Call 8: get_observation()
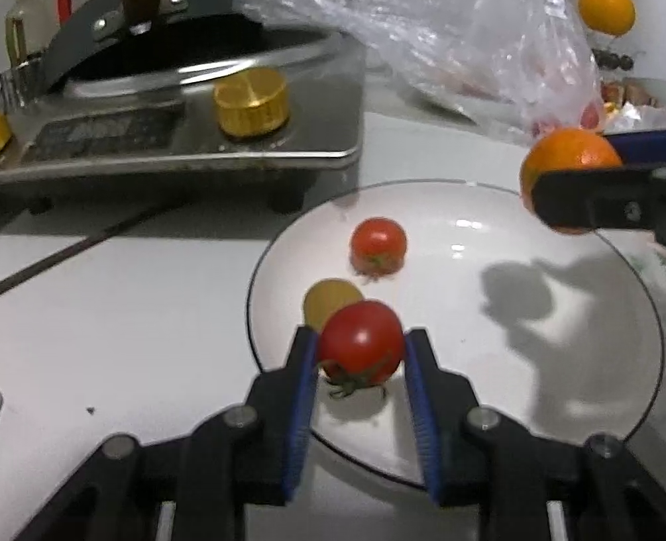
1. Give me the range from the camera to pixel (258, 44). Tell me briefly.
Somewhere near 0.297 m.
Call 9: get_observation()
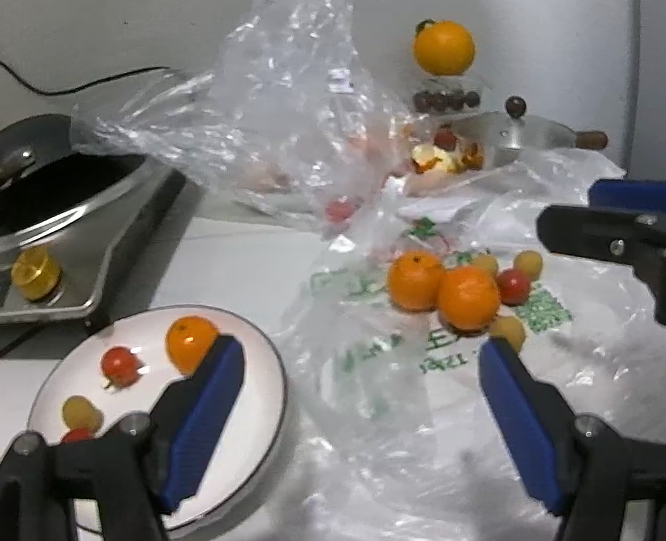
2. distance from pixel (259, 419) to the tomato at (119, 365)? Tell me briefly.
About 0.108 m apart.
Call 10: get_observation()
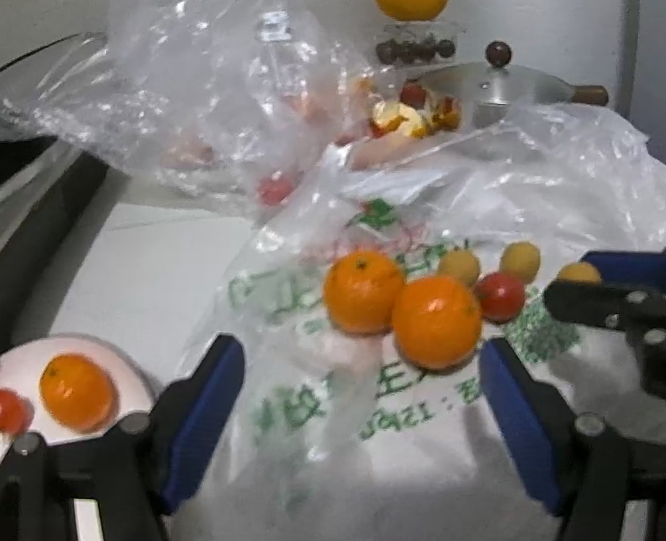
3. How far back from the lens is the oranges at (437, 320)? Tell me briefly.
Depth: 0.176 m.
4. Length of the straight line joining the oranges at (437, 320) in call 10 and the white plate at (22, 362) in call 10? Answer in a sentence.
The distance is about 0.239 m.
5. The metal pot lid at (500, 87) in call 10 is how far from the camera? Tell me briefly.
Maybe 0.357 m.
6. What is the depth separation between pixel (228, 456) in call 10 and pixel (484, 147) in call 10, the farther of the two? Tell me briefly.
Around 0.070 m deeper.
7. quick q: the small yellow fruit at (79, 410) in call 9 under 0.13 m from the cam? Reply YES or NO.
NO
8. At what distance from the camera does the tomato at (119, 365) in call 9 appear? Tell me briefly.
About 0.245 m from the camera.
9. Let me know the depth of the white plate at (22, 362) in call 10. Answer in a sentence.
It's 0.189 m away.
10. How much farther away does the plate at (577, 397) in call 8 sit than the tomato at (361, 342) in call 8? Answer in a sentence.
The gap is 0.025 m.
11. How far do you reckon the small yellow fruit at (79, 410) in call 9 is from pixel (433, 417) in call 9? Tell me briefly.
Best guess: 0.218 m.
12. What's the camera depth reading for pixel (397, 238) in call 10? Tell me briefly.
0.251 m.
